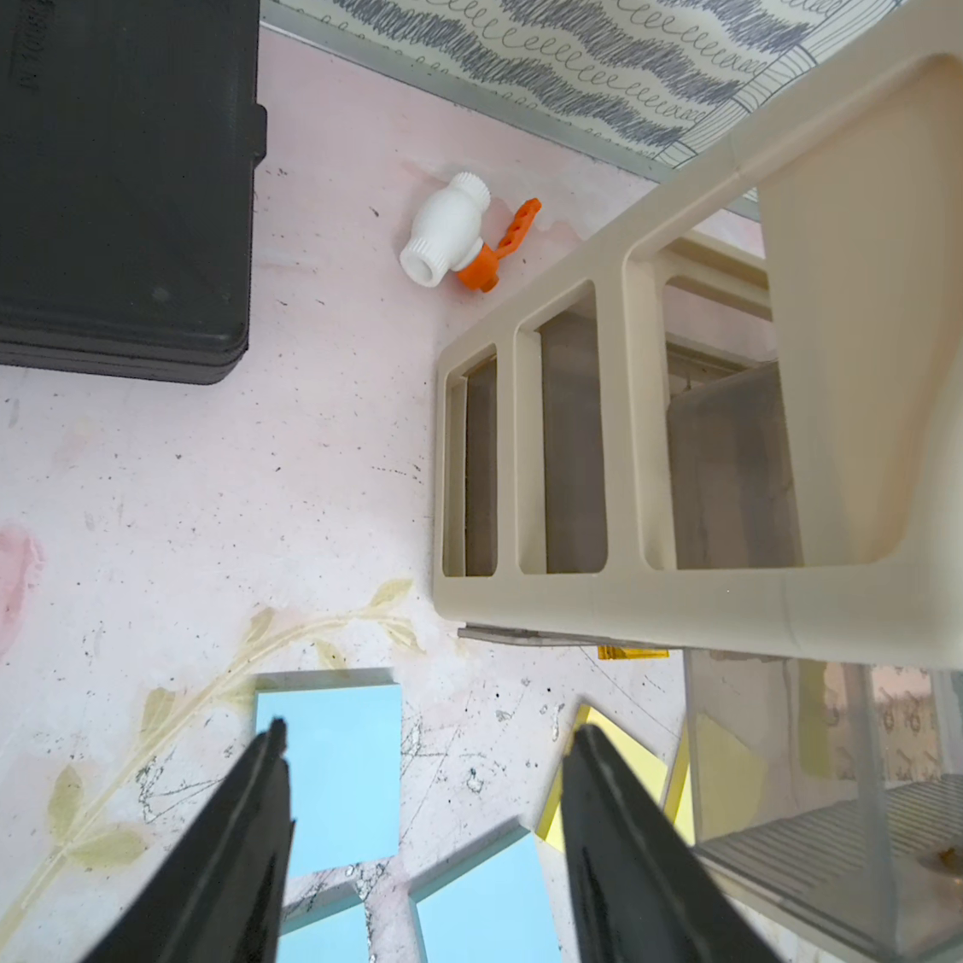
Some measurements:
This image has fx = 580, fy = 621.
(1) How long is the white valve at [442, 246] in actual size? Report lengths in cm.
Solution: It's 7.5 cm long.
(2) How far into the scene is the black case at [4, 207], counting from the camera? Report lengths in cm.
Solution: Its depth is about 22.3 cm.
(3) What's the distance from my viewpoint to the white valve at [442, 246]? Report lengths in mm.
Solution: 363 mm or so.
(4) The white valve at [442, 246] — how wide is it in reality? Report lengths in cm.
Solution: Probably around 4.6 cm.
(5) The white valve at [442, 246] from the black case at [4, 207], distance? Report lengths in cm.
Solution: The distance is about 22.5 cm.
